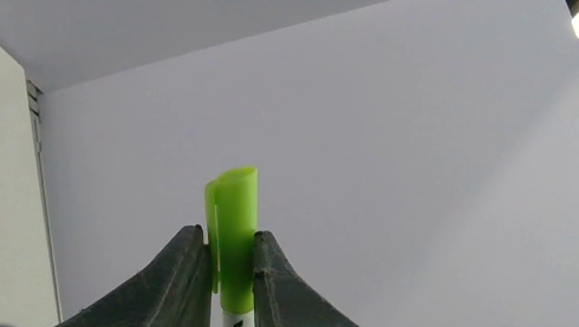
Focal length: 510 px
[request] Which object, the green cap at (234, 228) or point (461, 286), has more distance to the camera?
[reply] point (461, 286)
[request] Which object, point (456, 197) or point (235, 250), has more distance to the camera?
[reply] point (456, 197)
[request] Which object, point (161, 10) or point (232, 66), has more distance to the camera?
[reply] point (232, 66)
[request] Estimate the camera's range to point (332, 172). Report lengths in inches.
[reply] about 33.5 inches
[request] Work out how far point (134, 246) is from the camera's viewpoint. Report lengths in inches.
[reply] about 31.7 inches
